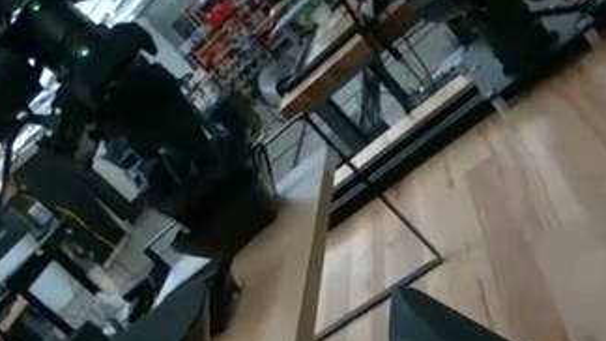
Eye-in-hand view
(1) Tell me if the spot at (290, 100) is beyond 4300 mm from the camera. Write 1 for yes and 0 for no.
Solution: 0
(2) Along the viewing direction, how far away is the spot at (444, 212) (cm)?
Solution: 62.3 cm.
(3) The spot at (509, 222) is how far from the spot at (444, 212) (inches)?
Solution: 4.0 in.
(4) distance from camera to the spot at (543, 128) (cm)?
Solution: 61.1 cm.
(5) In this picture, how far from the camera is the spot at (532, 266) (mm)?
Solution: 455 mm.
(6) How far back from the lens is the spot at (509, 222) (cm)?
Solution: 52.7 cm.
